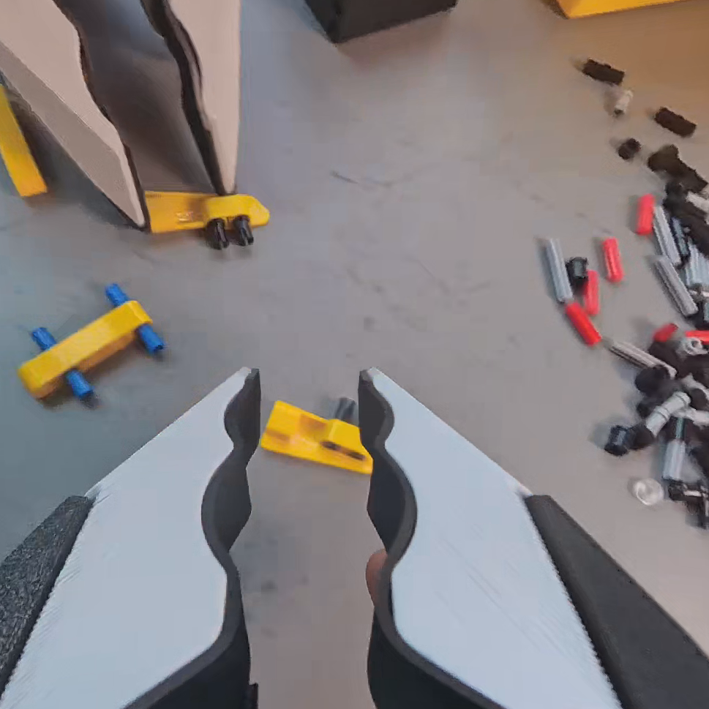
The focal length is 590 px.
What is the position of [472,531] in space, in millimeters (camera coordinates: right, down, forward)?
(17, 27, 86)

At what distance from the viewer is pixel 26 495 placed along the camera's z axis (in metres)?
0.15

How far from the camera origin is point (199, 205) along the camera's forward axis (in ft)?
0.64

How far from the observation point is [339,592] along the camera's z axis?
0.522 feet

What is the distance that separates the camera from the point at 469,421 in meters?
0.19

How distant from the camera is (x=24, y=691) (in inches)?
2.30

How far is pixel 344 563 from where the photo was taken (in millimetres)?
163

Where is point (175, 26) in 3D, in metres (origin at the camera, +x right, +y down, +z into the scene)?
(-0.048, -0.084, 0.167)

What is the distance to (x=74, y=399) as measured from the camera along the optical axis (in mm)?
164

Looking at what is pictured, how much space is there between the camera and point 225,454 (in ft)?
0.33

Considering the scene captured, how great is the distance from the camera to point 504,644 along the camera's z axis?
6.8 centimetres
